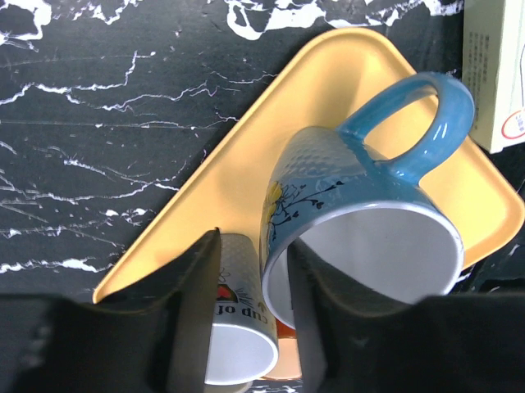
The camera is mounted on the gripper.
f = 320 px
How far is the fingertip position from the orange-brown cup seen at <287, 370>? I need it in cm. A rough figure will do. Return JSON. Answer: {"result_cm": 18}
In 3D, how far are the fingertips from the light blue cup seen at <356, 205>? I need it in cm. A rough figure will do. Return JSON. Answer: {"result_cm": 6}
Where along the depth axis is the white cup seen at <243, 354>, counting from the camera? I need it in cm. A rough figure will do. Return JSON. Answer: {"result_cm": 20}
